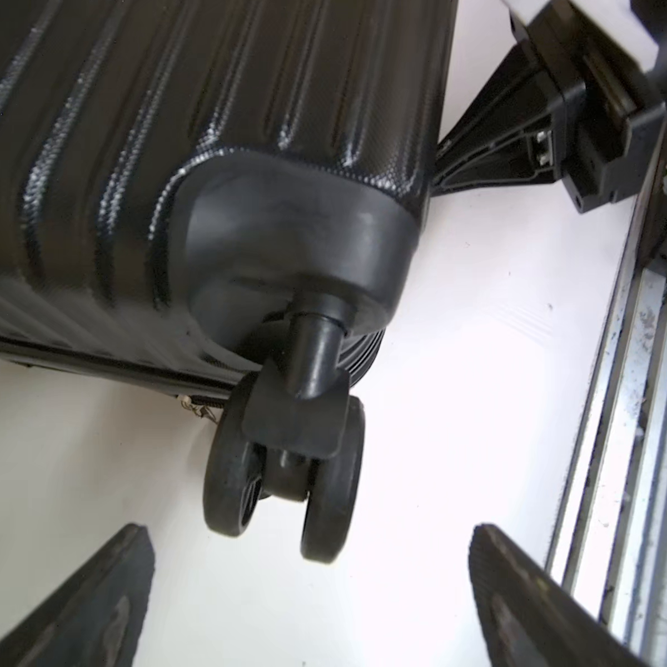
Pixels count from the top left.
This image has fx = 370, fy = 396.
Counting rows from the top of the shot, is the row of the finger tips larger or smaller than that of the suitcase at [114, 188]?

larger

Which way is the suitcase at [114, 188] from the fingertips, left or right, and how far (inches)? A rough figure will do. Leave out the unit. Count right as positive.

-2

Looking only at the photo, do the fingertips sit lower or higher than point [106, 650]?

higher

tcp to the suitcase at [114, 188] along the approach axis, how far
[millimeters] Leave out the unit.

40

